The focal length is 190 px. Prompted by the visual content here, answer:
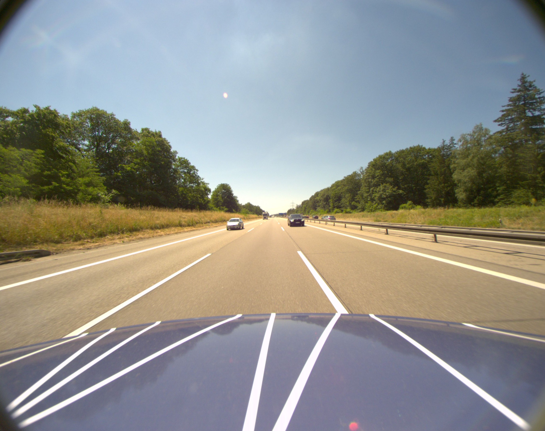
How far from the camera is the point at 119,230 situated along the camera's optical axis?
15.4 meters

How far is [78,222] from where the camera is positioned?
42.5 feet

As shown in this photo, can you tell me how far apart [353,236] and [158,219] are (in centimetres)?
2065

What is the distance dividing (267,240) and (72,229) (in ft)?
40.4

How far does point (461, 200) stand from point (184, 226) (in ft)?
191

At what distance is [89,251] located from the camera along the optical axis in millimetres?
10616

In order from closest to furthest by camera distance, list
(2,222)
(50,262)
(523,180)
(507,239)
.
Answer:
1. (507,239)
2. (50,262)
3. (2,222)
4. (523,180)

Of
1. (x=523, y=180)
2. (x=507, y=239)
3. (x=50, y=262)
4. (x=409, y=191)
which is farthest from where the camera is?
(x=409, y=191)

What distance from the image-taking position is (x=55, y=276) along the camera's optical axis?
6111mm

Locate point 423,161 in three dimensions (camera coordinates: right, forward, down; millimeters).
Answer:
(48038, 61209, -17907)

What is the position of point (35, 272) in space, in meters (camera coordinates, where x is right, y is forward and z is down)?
(-8.39, 6.74, 1.92)

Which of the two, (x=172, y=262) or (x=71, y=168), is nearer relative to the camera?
(x=172, y=262)

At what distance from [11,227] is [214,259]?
10.6 metres

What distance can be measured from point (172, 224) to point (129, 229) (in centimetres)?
753

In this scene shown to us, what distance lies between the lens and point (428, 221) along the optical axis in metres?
33.0

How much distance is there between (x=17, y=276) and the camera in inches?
251

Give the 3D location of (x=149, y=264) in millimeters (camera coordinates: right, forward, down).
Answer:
(-4808, 7400, 1785)

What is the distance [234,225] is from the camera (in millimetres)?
23342

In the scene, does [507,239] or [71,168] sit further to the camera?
[71,168]

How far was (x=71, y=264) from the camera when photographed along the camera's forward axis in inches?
312

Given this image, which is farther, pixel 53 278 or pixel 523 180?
pixel 523 180

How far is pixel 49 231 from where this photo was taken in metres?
10.9

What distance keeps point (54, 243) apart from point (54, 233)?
2.41 ft
